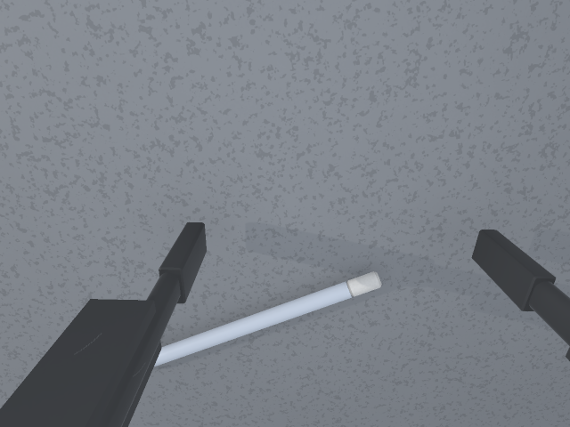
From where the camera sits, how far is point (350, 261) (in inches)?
6.00

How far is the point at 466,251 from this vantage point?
15.2 centimetres

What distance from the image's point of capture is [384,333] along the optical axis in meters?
0.170

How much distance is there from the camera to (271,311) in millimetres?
156

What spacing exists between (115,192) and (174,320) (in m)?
0.067

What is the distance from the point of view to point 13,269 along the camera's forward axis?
14.9 centimetres

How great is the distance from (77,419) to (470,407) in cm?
21.2

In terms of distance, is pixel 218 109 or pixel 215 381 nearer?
pixel 218 109

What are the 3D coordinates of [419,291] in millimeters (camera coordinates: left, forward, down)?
(-63, 160, 37)

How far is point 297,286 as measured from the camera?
15.7cm

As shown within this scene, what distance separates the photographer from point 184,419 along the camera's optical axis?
19.2 cm

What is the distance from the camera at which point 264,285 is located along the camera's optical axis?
0.512ft

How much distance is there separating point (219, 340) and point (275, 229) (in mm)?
60

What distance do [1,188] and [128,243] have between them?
51mm

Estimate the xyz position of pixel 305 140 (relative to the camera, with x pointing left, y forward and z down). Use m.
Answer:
(-0.008, 0.130, -0.028)

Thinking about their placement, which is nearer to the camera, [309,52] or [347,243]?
[309,52]
